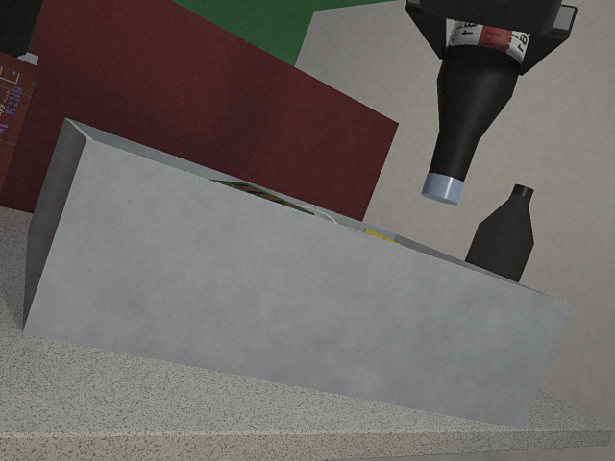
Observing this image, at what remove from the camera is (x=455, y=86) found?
1.501 feet

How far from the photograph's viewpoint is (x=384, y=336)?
63.6 cm

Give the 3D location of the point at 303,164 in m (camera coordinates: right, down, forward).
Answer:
(-0.009, -0.144, 1.295)

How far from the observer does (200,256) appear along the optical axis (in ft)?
1.74

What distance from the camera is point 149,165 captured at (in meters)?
0.49

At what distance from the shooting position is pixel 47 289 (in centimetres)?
48.3

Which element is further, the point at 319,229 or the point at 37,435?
the point at 319,229

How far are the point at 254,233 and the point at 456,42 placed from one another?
0.781ft

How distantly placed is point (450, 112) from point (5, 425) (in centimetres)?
37.5

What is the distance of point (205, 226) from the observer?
527 mm

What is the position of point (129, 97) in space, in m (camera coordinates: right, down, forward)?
(-0.308, -0.230, 1.016)

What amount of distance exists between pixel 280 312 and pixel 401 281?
13.8cm

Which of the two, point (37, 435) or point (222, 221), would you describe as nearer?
point (37, 435)

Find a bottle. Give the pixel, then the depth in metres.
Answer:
(470, 100), 0.454 metres

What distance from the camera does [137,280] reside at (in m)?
0.51

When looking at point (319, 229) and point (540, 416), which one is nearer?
point (319, 229)

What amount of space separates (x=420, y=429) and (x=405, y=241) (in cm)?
48.9

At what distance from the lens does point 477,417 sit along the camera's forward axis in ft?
2.36
